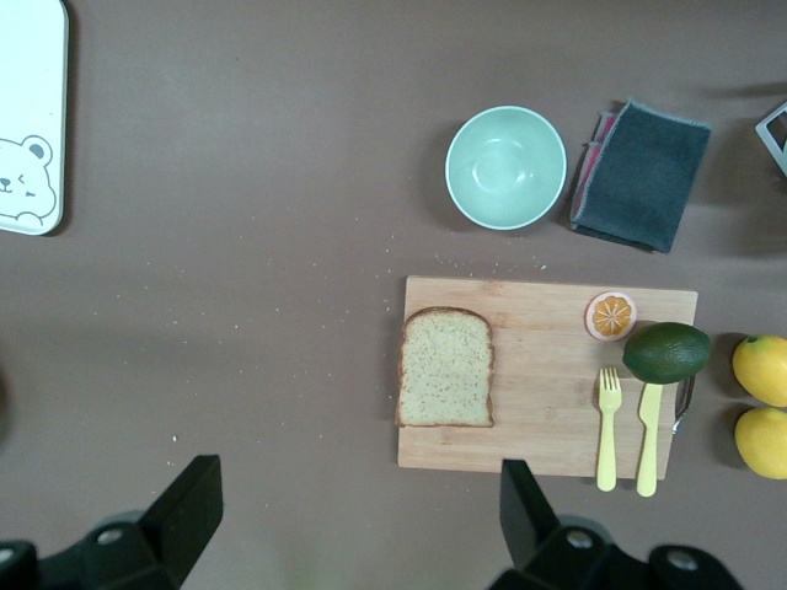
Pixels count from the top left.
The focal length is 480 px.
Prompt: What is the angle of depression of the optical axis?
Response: roughly 79 degrees

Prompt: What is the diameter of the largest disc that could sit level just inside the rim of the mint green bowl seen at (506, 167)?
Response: roughly 0.107 meters

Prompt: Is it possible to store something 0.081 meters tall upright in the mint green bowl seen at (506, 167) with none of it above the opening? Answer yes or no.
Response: no

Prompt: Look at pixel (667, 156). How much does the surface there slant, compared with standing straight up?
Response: roughly 88 degrees

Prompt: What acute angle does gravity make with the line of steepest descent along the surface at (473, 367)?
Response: roughly 88 degrees

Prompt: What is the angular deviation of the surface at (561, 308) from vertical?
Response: roughly 90 degrees

